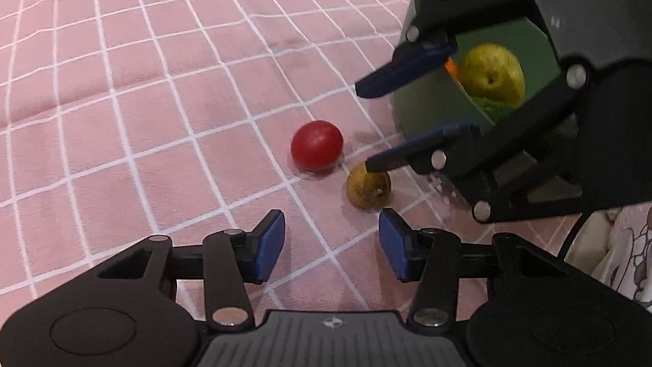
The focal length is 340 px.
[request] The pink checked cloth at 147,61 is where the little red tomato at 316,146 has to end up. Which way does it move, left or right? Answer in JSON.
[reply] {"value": "left"}
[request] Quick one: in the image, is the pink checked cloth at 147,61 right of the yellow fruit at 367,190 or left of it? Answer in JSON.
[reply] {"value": "left"}
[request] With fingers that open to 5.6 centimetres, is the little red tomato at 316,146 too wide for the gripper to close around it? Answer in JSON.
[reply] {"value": false}
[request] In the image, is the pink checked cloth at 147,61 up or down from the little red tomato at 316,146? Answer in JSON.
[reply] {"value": "up"}
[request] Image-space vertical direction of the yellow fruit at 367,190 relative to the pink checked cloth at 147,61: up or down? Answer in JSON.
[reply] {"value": "down"}
